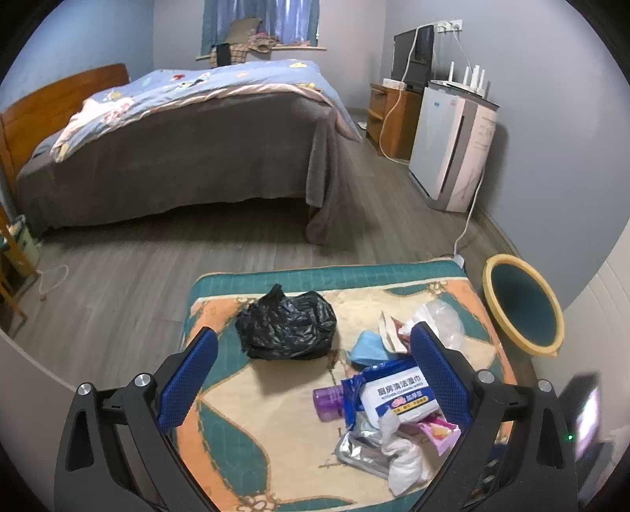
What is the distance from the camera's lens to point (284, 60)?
57.74 inches

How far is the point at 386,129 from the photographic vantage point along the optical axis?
141.2 centimetres

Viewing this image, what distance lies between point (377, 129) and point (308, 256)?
4.148 ft

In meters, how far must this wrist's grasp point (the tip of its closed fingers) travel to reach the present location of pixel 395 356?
0.21

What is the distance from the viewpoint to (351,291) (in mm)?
402

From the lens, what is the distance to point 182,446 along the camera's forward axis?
0.679 feet

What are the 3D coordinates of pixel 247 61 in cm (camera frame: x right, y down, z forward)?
(-84.6, -249.0, 218.6)

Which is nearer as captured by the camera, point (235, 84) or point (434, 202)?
point (235, 84)

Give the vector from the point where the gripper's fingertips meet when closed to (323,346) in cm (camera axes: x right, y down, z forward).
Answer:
(1.0, 7.8, 17.5)

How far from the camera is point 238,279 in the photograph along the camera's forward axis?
403mm

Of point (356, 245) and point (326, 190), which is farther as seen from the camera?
point (356, 245)

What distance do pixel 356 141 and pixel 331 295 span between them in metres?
0.59

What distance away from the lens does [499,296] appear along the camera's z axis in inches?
19.67

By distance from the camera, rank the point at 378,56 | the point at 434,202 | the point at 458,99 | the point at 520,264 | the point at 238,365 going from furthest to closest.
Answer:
the point at 378,56 > the point at 434,202 > the point at 458,99 > the point at 520,264 > the point at 238,365

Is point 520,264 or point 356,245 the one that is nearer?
point 520,264

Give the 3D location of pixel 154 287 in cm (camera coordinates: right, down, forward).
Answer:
(-53.1, 8.9, 66.7)

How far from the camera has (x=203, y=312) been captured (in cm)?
35.4

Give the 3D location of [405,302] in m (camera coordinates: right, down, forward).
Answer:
(0.155, 0.073, 0.392)

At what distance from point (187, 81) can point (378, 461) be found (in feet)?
3.84

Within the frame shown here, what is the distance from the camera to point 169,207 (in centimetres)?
78.8

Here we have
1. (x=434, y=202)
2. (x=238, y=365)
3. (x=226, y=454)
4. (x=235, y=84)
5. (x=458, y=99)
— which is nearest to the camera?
(x=226, y=454)

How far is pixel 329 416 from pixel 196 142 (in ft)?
2.62

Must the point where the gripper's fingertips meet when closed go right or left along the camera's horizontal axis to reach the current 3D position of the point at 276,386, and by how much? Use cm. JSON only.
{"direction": "left", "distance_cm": 5.2}

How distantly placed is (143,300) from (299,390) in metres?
0.63

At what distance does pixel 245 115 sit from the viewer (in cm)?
61.0

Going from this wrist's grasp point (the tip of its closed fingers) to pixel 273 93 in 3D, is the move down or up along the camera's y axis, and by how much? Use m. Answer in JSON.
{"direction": "up", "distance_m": 0.523}

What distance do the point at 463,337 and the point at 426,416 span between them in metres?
0.14
